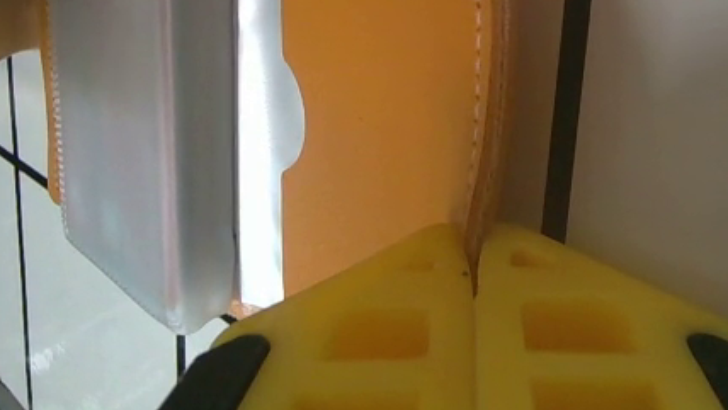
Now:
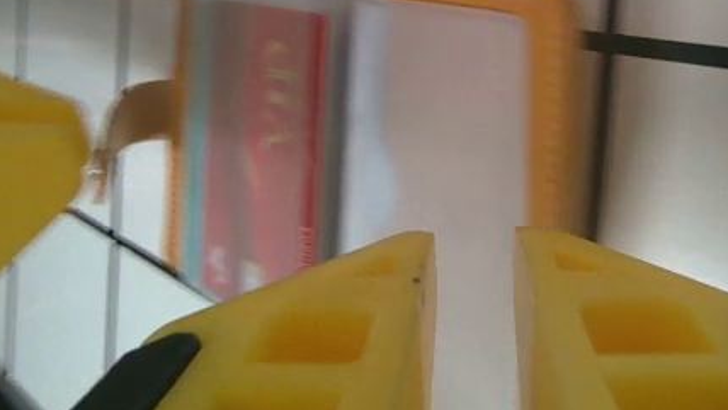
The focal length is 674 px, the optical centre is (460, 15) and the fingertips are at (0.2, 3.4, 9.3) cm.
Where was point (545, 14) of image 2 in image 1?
out of view
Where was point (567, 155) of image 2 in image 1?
[494, 56]
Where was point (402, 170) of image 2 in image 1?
[307, 90]
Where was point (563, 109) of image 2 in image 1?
out of view
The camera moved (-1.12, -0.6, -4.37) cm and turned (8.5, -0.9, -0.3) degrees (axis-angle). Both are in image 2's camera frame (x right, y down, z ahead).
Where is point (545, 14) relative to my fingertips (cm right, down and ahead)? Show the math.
Match in image 1: out of view, so can't triangulate
Estimated depth ≈ 12.6 cm
Right of the camera = (x - centre x) × depth / focal length = (545 - 460) × 12.6 / 674 = 1.6 cm
Down from the camera = (y - centre y) × depth / focal length = (14 - 15) × 12.6 / 674 = 0.0 cm
Offset = (right, down, depth) - fingertips = (1.6, 0.0, 12.6) - (0.2, 3.4, 9.3) = (1.4, -3.4, 3.3) cm
Between the fingers? no
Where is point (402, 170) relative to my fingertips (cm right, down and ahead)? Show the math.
Match in image 1: (307, 90)
Lens distortion: small
Without the rotation = (307, 90) rotated by (-8.5, 0.9, 0.3) degrees = (313, 192)
Shift in x = 313 - 402 = -89 px
Pixels from centre = 313 - 460 = -147 px
Depth = (focal length × move right - pixels from centre × move ahead) / shift = (674 × (-1.12) - (-147) × (-4.37)) / (-89) = (-754.88 - 642.39) / (-89) = -1397.27 / (-89) = 15.7 cm
Right of the camera = (x - centre x) × depth / focal length = (402 - 460) × 15.7 / 674 = -1.4 cm
Down from the camera = (y - centre y) × depth / focal length = (170 - 15) × 15.7 / 674 = 3.6 cm
Offset = (right, down, depth) - fingertips = (-1.4, 3.6, 15.7) - (0.2, 3.4, 9.3) = (-1.6, 0.2, 6.4) cm
Between the fingers? no
